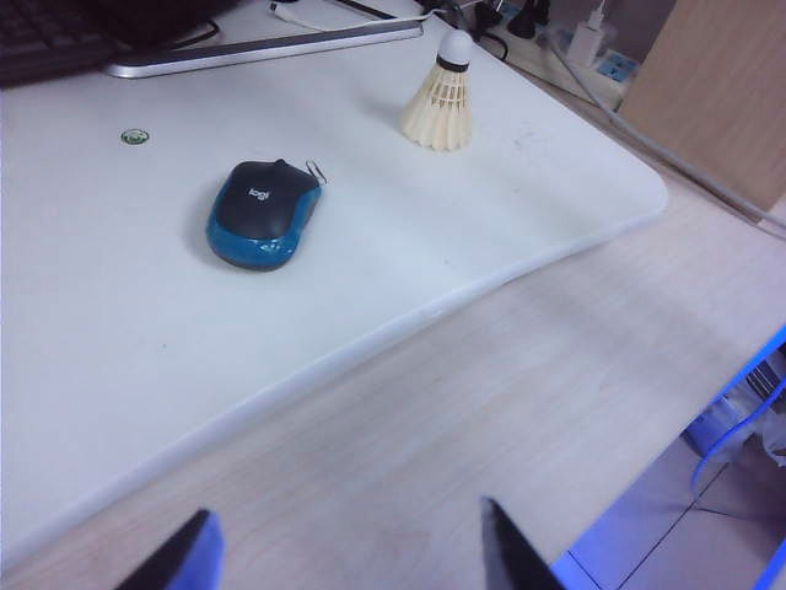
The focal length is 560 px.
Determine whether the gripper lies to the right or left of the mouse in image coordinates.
Right

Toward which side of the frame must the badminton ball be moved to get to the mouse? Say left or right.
Left

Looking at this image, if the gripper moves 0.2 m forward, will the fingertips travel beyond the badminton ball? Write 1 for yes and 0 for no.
0

